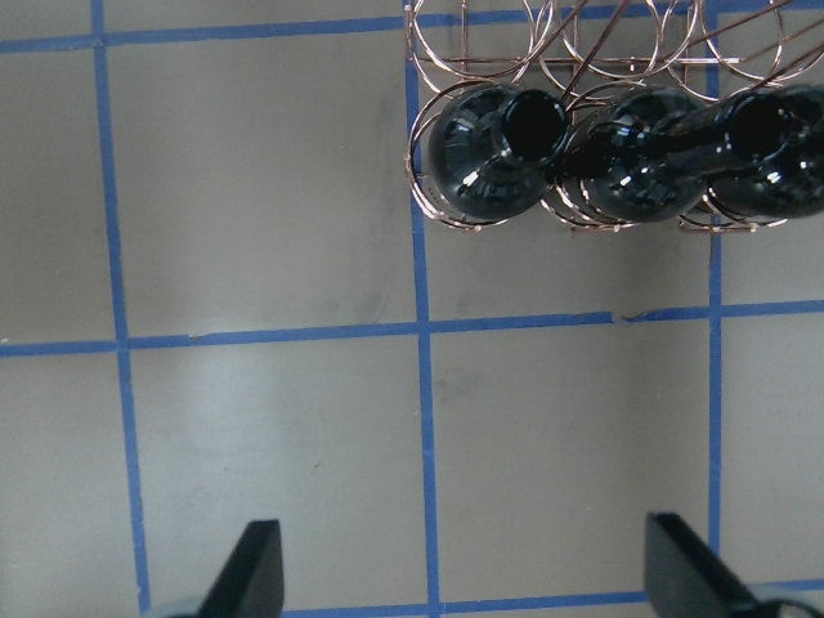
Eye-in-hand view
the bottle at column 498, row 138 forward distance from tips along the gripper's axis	7.6 cm
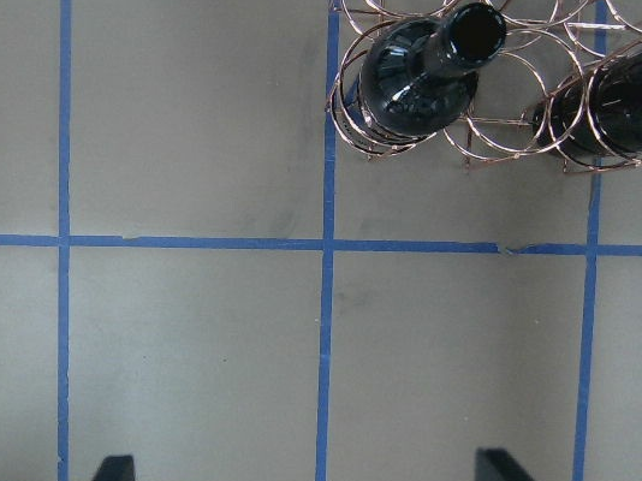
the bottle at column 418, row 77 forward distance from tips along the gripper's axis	16.7 cm
